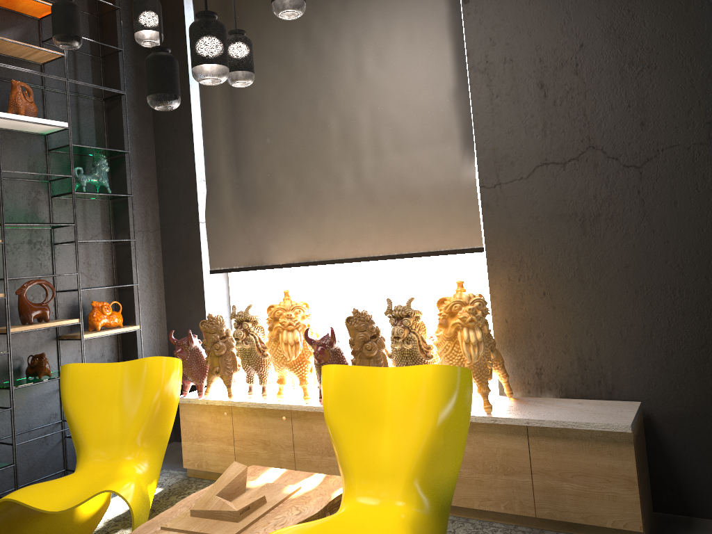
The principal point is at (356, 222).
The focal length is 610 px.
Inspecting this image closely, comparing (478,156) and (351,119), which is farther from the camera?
(351,119)

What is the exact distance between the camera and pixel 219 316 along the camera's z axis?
3916 millimetres

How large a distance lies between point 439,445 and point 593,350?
1.17m

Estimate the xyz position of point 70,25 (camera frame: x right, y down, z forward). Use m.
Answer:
(-1.27, -0.88, 2.74)

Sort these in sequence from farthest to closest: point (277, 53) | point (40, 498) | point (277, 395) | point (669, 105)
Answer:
point (277, 53), point (277, 395), point (669, 105), point (40, 498)

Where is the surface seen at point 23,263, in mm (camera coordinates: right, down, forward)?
(-2249, 281, 4165)

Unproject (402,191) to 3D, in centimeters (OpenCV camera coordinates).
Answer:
(29, -19, 386)

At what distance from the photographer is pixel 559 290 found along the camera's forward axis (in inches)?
125

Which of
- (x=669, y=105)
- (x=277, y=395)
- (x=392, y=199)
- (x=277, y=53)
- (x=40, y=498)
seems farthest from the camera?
(x=277, y=53)

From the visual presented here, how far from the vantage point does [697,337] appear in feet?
9.36

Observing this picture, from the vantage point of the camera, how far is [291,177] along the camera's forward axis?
4.30 metres

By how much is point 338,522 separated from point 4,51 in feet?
12.2

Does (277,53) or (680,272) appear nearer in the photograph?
(680,272)

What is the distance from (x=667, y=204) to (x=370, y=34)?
2.09 m

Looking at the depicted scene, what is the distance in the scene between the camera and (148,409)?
3239 mm

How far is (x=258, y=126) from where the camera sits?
4.44 metres

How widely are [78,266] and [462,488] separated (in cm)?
289

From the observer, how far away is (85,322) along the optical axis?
4520 mm

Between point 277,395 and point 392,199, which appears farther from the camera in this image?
point 392,199

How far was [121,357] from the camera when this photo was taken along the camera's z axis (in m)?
4.75

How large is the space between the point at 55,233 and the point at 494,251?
308 centimetres

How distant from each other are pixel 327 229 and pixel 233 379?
1195 millimetres

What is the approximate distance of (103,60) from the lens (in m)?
4.89
